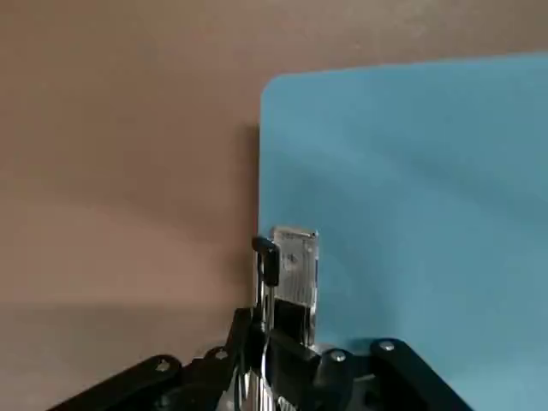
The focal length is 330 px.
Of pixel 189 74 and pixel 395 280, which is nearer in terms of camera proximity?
pixel 395 280

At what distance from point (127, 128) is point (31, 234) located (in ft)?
0.24

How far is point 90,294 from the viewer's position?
0.574ft

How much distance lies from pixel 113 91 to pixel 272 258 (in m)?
0.11

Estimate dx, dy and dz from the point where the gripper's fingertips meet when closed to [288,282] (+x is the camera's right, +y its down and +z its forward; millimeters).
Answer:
(14, -24, -23)

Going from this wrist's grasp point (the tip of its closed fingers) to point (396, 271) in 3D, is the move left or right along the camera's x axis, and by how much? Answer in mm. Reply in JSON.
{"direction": "right", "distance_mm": 54}

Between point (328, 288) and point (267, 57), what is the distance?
11.3cm

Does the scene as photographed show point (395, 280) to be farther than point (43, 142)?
No

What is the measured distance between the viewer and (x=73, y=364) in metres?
0.18

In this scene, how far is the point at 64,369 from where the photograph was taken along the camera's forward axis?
7.10 inches

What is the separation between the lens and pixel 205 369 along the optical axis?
10.0 cm

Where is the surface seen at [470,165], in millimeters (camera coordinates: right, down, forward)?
(71, -15, 120)

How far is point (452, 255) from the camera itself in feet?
0.40

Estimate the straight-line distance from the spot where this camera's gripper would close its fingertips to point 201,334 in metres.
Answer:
0.04

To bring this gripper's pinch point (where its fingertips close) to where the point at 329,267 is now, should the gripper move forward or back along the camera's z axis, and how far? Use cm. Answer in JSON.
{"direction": "back", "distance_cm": 2.6}

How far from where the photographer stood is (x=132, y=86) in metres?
0.16

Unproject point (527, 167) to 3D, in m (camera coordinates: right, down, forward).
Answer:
(0.090, -0.014, 0.117)

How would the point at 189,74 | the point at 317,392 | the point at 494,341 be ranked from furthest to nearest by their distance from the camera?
the point at 189,74 > the point at 494,341 > the point at 317,392

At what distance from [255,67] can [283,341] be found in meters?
0.13

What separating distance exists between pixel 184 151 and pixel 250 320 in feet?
0.29

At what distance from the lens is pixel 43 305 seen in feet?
0.57

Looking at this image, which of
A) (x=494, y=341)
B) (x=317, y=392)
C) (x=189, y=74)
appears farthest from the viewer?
(x=189, y=74)

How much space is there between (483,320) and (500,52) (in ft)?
0.44

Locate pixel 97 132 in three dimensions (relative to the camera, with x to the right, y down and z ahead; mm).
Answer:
(-88, -37, 163)

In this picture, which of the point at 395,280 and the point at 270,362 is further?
the point at 395,280

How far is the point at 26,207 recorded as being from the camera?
166mm

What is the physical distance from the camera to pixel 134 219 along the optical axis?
17.1 cm
